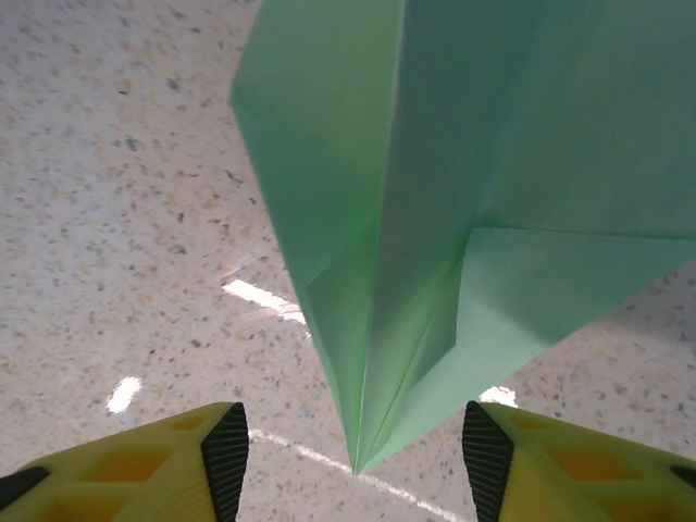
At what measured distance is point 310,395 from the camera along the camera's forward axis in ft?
0.497

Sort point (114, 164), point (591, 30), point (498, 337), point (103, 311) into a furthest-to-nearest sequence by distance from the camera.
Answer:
point (103, 311) → point (114, 164) → point (498, 337) → point (591, 30)

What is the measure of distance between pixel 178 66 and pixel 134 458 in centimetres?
11.1

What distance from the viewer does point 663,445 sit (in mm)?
118

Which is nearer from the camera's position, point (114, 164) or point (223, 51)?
point (223, 51)

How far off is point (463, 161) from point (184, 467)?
0.302ft

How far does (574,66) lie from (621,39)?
0.010 m

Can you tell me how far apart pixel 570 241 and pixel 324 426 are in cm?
10.3

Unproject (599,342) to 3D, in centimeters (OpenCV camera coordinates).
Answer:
(6.8, 2.1, 11.5)

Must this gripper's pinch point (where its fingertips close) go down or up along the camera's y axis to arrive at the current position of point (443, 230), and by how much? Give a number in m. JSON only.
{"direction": "up", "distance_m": 0.044}

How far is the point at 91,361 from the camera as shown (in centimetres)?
18.4

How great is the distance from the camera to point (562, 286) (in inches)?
4.44

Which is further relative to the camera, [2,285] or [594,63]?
[2,285]

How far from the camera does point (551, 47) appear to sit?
9.8cm

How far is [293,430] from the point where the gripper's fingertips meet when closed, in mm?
75

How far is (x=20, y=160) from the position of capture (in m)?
0.161

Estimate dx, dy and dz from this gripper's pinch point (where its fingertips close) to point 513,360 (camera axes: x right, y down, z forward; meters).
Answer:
(0.046, -0.007, 0.030)

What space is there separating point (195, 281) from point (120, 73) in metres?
0.072

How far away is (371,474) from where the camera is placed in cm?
15.4

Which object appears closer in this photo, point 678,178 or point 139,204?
point 678,178

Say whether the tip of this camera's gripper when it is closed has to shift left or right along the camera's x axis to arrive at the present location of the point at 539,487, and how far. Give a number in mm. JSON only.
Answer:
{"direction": "right", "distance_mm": 25}

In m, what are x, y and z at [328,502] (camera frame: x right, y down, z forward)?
(-0.008, 0.093, 0.165)

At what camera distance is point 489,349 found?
4.88 inches

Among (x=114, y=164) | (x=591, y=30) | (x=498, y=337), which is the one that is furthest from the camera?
(x=114, y=164)

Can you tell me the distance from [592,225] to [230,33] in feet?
0.367

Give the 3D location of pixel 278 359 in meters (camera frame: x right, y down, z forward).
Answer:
(-0.025, 0.033, 0.151)

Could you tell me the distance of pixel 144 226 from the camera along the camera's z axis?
152 mm
